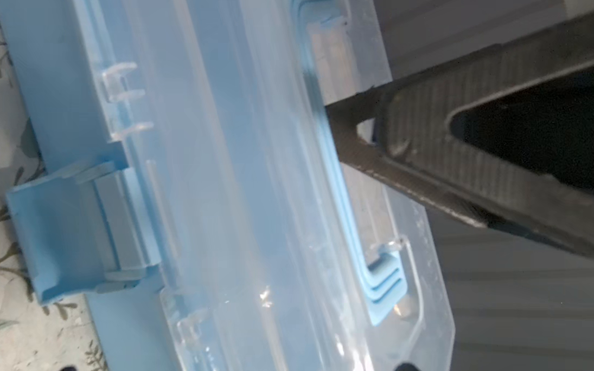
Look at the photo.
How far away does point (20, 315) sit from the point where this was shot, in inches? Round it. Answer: 5
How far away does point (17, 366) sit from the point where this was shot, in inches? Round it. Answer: 5
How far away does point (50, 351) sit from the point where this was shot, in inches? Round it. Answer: 6
